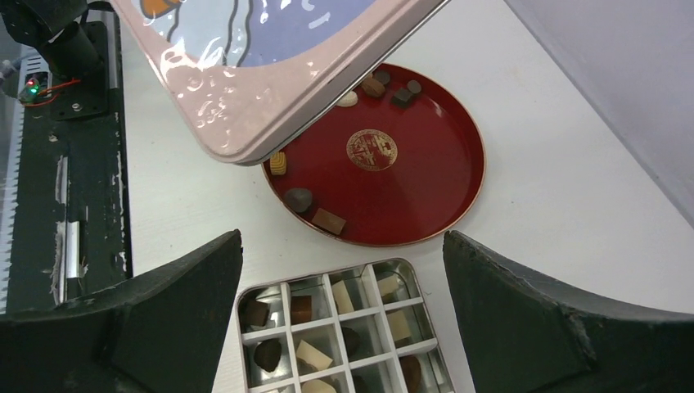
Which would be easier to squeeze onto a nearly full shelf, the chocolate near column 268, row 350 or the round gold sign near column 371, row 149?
The chocolate.

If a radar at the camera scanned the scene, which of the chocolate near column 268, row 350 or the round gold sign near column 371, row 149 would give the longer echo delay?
The round gold sign.

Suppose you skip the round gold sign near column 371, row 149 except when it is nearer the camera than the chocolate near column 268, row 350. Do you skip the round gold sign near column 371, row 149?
Yes.

